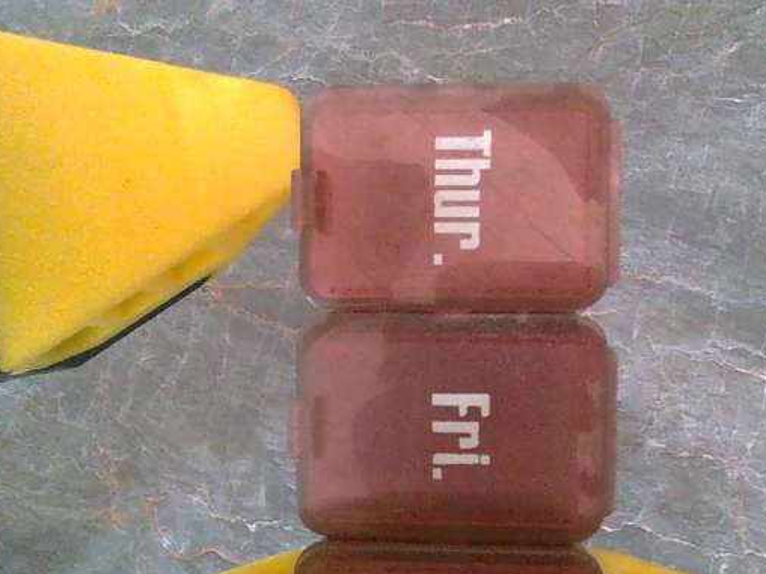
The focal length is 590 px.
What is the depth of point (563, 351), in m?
0.071
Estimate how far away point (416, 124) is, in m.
0.072
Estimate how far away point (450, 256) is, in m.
0.071
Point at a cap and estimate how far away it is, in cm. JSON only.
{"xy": [445, 196], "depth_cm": 7.1}
